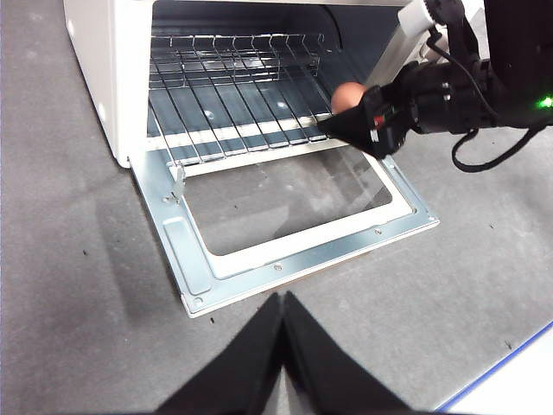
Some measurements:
Report the depth value at the spot at pixel [241, 183]. No need to be exact. Write numbers in words.
Seventeen inches.

Estimate the camera's range to the spot at pixel [191, 73]. No need to be exact. Write numbers in words.
Nineteen inches.

How far is the spot at pixel [217, 225] from where the picture was taken? No need to be exact. Write numbers in words.
Sixteen inches.

I want to know how far the spot at pixel [384, 15] is from the camera. No need to be exact. Write numbers in words.
Sixteen inches.

Under 20 inches from the camera, the spot at pixel [278, 277]? True or false?
True.

